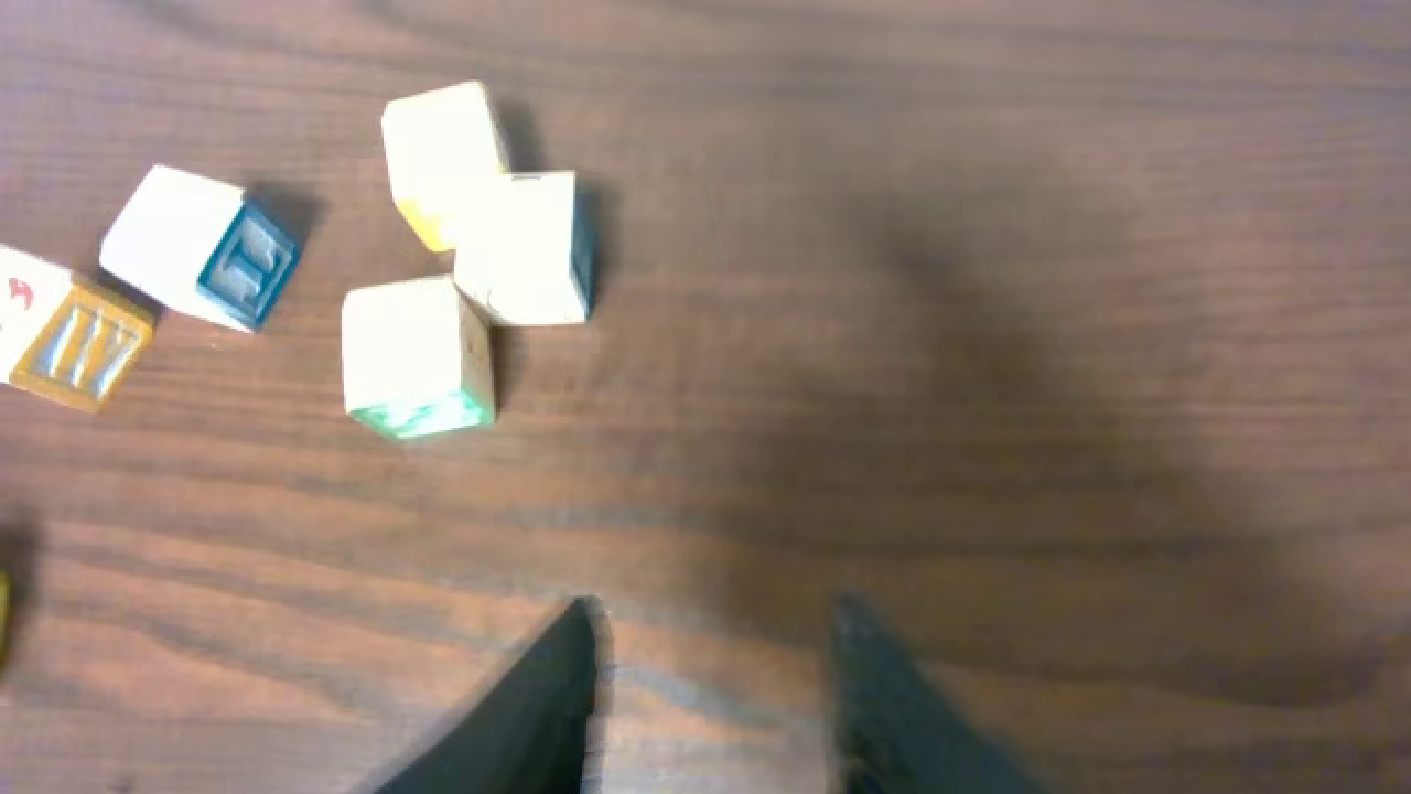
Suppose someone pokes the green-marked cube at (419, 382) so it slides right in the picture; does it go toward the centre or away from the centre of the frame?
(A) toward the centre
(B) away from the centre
A
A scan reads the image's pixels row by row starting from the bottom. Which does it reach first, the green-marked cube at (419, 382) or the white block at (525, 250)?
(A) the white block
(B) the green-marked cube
B
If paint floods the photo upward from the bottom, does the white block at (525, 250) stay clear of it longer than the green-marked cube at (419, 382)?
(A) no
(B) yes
B
